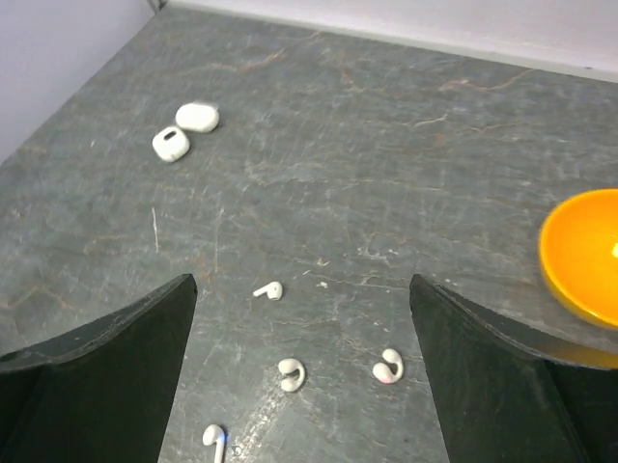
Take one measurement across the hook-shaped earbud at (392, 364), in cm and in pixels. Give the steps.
True size ≈ 2.8 cm
Edges: (381, 381), (399, 354)
Size in pixels = √((399 − 381)² + (381 − 354)²) = 32 px
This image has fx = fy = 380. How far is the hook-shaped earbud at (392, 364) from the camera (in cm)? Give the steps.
Depth = focal length × true size ÷ size in pixels = 380 × 2.8 ÷ 32 = 33.2 cm
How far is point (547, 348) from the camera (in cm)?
7.7
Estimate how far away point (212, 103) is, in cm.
55.8
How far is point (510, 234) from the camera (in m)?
0.354
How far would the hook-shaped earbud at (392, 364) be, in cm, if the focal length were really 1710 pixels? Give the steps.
Depth = focal length × true size ÷ size in pixels = 1710 × 2.8 ÷ 32 = 149.6 cm
